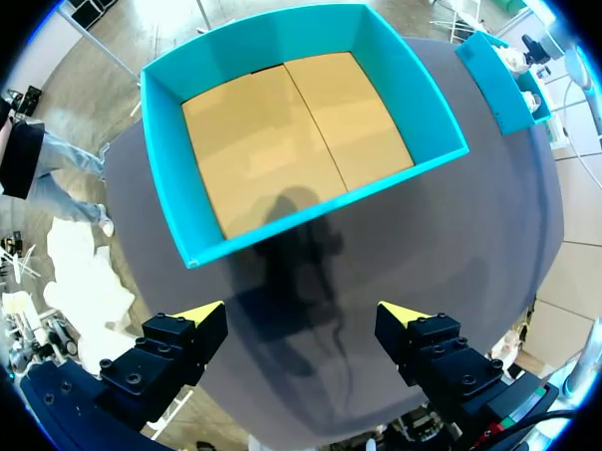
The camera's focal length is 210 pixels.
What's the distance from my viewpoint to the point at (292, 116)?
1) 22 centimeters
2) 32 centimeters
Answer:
2)
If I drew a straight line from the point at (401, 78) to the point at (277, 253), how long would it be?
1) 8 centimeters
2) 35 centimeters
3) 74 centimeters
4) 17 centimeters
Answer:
2)
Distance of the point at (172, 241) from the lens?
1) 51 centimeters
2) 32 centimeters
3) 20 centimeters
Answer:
2)
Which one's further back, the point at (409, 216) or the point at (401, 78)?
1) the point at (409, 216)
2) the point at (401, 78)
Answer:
1)
